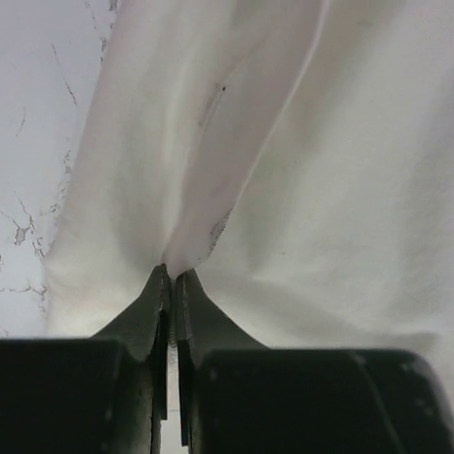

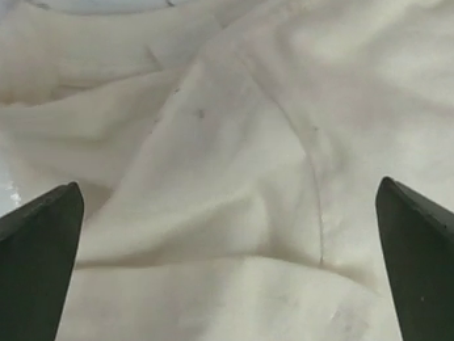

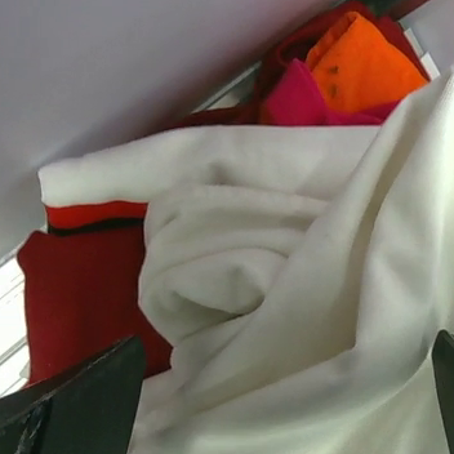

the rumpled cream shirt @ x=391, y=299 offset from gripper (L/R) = 2.8 cm right
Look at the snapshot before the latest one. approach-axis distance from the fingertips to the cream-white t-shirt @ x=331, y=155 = 6.2 cm
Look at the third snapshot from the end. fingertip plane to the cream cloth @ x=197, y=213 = 1.6 cm
